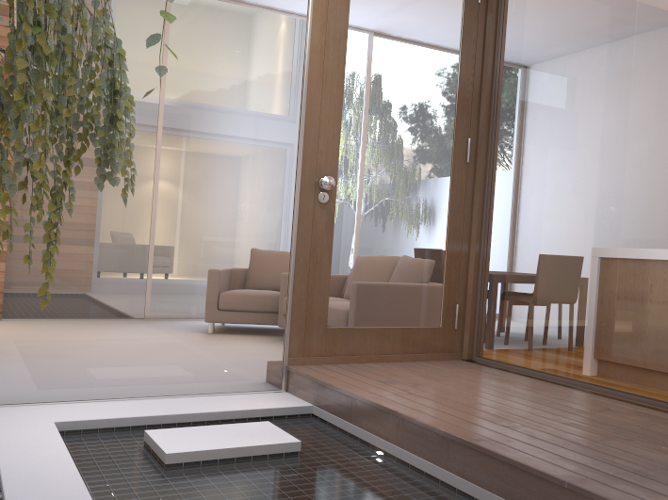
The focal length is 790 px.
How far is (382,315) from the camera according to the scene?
451 centimetres

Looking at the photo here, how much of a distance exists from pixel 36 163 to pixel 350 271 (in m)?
2.95

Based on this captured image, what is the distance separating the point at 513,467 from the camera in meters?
2.40

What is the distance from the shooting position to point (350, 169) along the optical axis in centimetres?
441

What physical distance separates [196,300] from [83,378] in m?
0.59

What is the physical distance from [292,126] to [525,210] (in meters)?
1.33

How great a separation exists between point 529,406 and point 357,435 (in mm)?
753

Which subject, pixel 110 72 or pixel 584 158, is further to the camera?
pixel 584 158

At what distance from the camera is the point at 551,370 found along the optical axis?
400 centimetres

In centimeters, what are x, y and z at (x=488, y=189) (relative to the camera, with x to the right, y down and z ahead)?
(91, -36, 467)

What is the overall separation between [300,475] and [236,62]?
7.18 feet

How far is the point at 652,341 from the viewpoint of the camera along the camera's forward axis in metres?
3.34

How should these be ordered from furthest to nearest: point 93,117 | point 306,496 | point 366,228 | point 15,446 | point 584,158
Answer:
point 366,228, point 584,158, point 15,446, point 306,496, point 93,117

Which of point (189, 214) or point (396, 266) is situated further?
point (396, 266)

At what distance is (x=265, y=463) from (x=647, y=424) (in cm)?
147

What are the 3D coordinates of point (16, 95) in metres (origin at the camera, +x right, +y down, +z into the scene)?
(-0.52, -0.26, 1.48)

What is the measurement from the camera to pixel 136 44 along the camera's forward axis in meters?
3.99

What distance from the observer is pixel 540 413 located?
3099mm

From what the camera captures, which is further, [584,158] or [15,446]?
[584,158]

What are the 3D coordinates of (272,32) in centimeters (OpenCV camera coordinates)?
(-31, -111, 423)

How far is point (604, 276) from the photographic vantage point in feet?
12.0

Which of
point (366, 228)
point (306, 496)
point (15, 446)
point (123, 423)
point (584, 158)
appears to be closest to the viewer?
point (306, 496)

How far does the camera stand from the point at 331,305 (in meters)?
4.39
